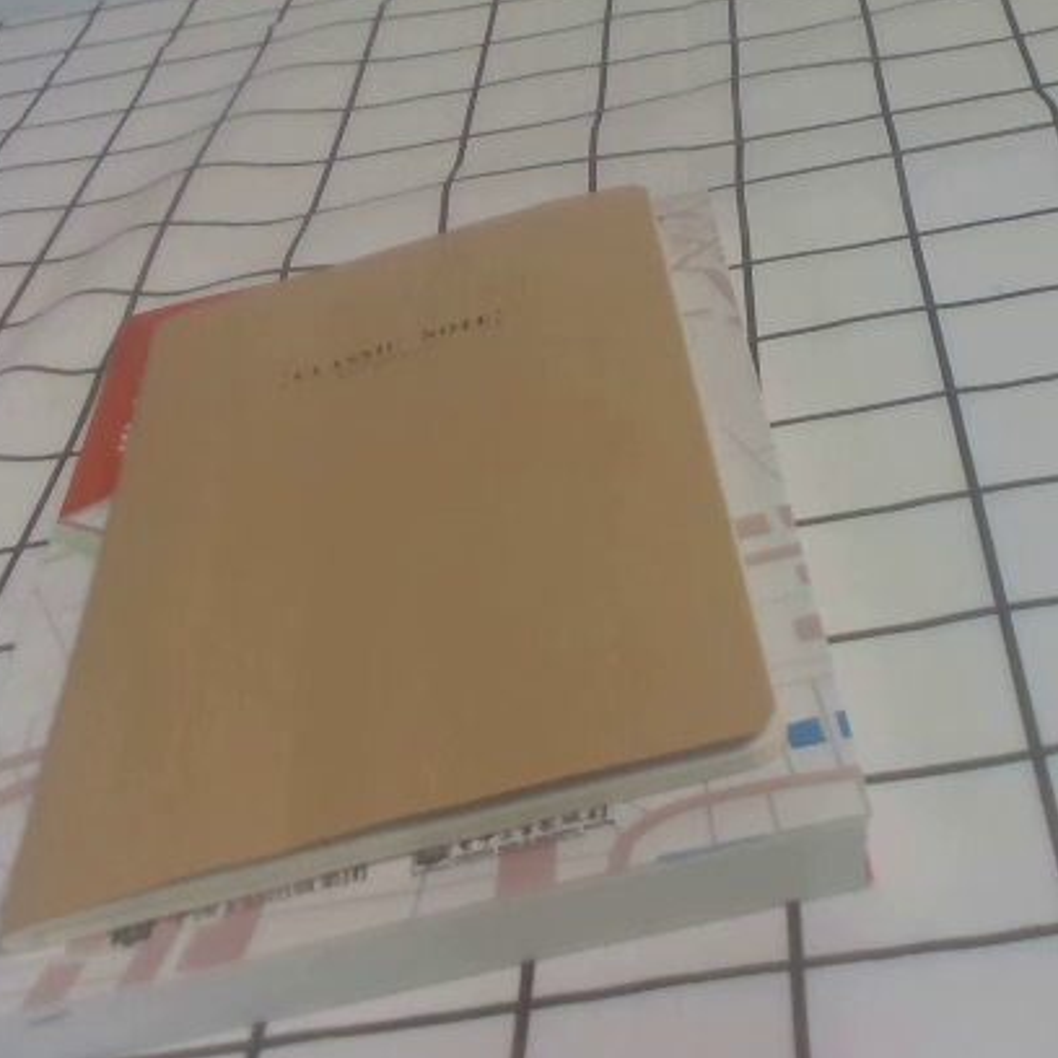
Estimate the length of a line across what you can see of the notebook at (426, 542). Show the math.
Actual size ≈ 13.9 cm
Opposite edges: (81, 629), (715, 470)
Apparent size = sqrt((715 - 81)^2 + (629 - 470)^2) = 654 px
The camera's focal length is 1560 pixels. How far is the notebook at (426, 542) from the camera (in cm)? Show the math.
Depth = focal length * actual size / apparent size = 1560 * 13.9 / 654 = 33.2 cm
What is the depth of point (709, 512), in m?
0.32
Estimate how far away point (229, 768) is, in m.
0.29
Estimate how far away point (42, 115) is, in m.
0.63
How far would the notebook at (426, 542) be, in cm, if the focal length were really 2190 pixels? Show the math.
Depth = focal length * actual size / apparent size = 2190 * 13.9 / 654 = 46.5 cm
